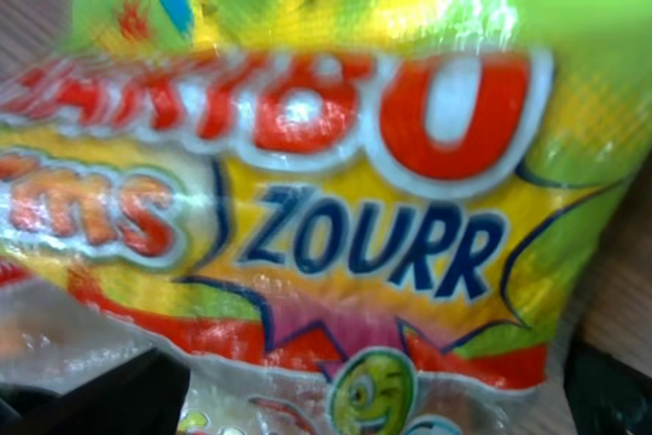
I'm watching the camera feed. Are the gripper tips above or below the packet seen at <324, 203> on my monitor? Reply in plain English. The gripper tips appear below the packet seen at <324, 203> in the 2D image.
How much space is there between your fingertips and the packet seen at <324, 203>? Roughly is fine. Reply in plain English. roughly 52 millimetres
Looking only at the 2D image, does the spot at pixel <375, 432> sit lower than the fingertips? yes
